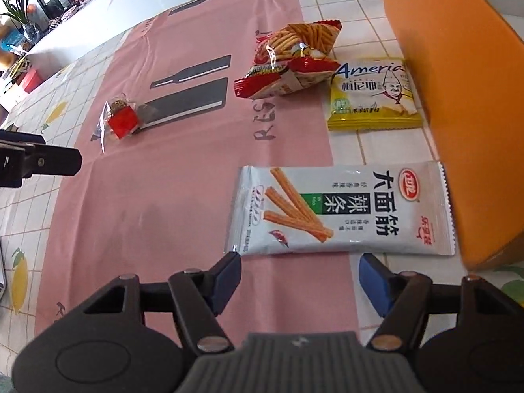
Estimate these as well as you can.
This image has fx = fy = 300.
Operator: Looking at this photo's reflection in a mirror, which side of the picture is the orange box near (482, 112) on, right or left?
Robot: left
Operator: If a hook dragged the grey pack near (345, 210) horizontally until it lined up with the picture's centre, would it move right or left?
Robot: left
